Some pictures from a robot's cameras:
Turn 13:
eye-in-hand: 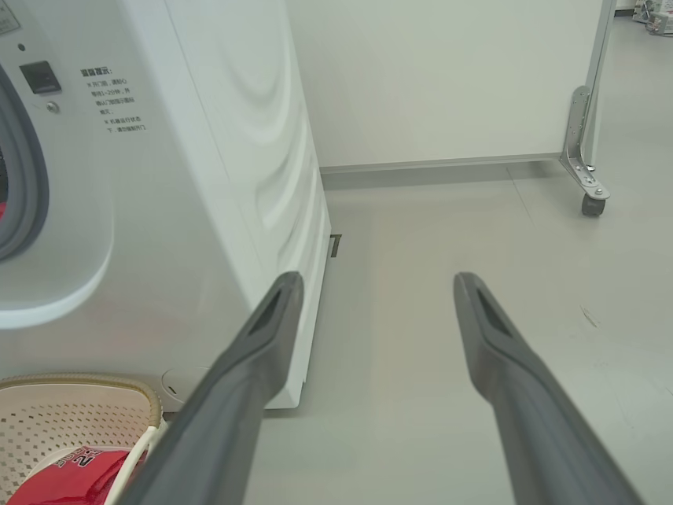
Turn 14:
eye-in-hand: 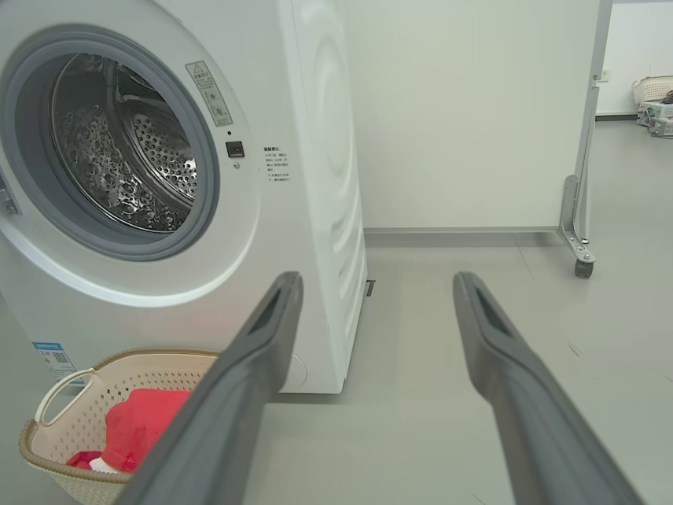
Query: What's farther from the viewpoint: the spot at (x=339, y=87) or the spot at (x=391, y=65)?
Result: The spot at (x=391, y=65)
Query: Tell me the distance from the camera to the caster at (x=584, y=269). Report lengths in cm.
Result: 97.4 centimetres
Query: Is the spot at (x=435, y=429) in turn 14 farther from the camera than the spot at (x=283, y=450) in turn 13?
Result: Yes
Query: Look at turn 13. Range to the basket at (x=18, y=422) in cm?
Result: 51.0 centimetres
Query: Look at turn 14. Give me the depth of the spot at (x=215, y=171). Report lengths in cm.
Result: 55.8 centimetres
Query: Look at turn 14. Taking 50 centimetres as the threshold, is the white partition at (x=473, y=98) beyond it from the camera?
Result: Yes
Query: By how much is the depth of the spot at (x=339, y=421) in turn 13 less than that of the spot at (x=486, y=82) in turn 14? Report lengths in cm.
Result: 44.4 centimetres
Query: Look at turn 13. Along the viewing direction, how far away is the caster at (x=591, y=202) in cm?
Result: 79.5 centimetres
